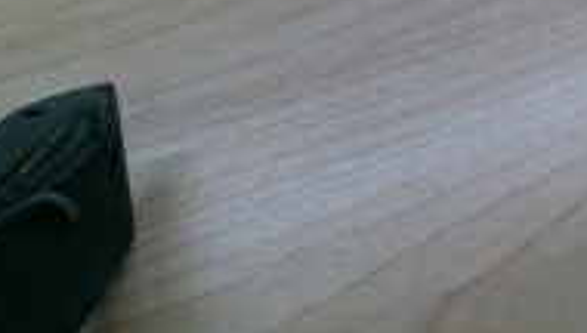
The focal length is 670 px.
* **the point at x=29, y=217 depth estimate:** 7.0 cm
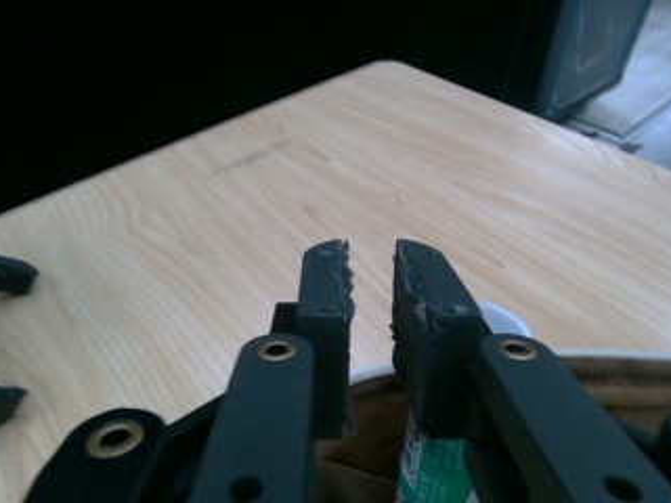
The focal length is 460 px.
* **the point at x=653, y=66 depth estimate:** 194.1 cm
